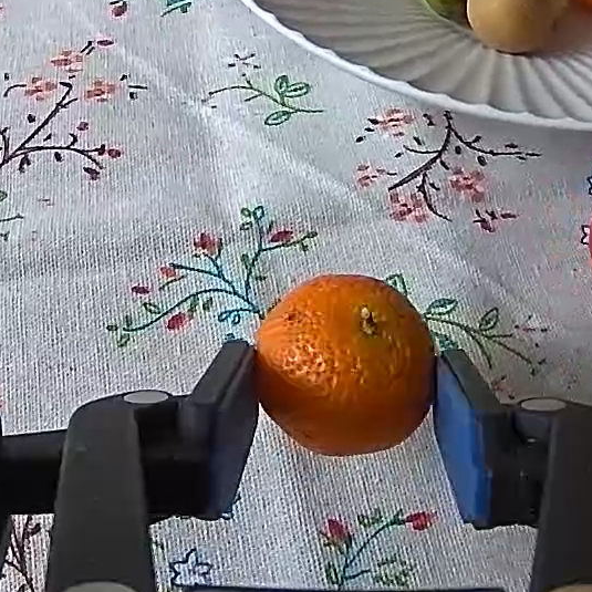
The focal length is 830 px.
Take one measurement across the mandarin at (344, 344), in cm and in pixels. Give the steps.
Actual size ~ 3.4 cm
Edges: (344, 274), (344, 456)
Apparent size = 456 - 274 = 182 px
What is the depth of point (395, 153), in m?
0.23
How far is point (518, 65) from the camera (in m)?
0.24
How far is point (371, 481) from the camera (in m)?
0.17
